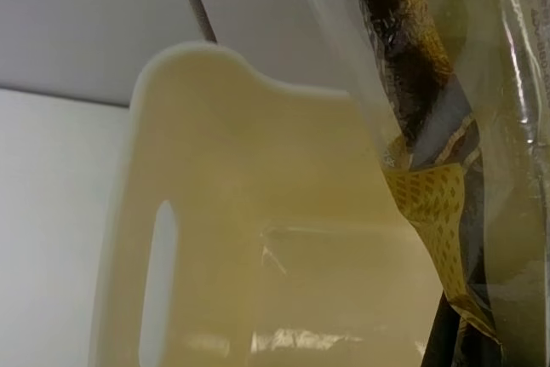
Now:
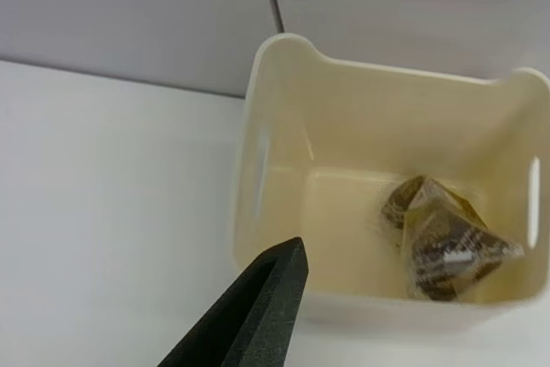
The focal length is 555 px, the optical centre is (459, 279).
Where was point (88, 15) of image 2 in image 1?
out of view
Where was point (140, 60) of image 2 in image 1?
out of view
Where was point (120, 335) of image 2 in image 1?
out of view
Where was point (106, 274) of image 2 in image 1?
out of view
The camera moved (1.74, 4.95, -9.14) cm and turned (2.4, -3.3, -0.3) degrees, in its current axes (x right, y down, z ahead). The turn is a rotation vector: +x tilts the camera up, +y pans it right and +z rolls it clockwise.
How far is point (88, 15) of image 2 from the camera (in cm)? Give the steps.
In image 1: out of view, so can't triangulate
Estimated depth ≈ 27.3 cm
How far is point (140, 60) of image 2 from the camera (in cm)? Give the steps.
In image 1: out of view, so can't triangulate
Estimated depth ≈ 30.9 cm
